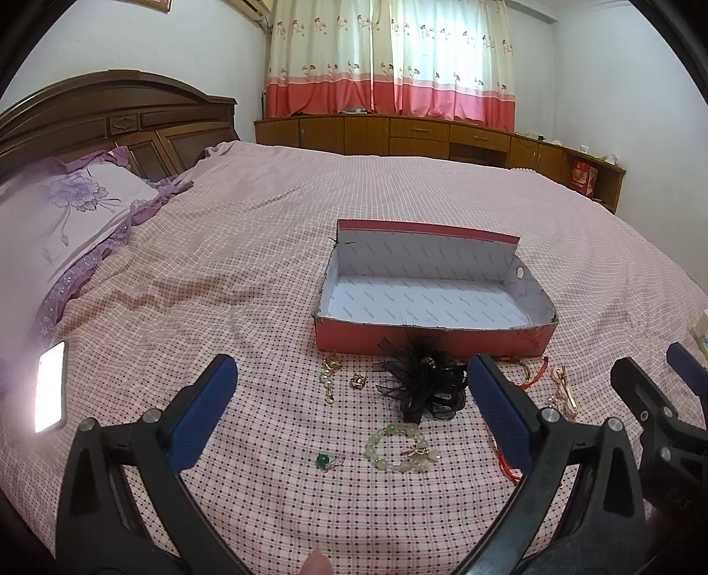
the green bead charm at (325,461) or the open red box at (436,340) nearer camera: The green bead charm
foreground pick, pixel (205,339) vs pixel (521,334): Pixel (521,334)
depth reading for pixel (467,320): 302 mm
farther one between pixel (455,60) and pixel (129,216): Pixel (455,60)
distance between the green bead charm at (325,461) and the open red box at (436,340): 139 mm
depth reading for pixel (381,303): 331 mm
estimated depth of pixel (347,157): 1117 mm
